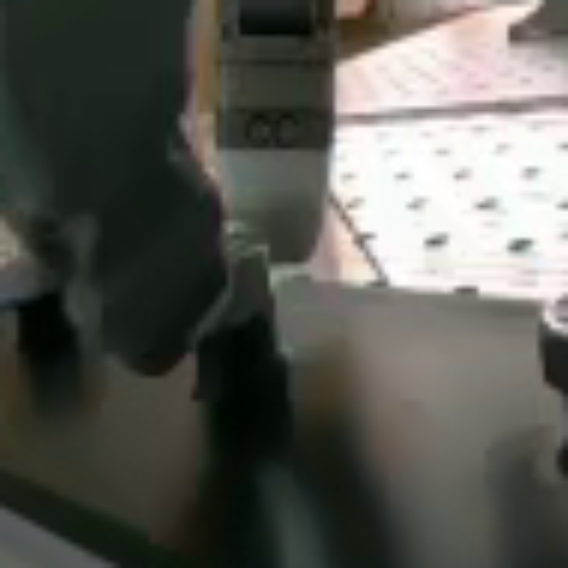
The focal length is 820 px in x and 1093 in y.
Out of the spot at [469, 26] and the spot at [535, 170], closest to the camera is the spot at [535, 170].
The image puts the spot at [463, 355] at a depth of 0.131 meters.
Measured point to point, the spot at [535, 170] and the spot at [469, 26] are 0.457 meters apart.
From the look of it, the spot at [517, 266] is 0.176 meters from the camera.
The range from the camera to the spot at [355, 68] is 0.593 meters.
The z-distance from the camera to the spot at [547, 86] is 0.354 meters.
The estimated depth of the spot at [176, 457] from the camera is 0.129 meters.
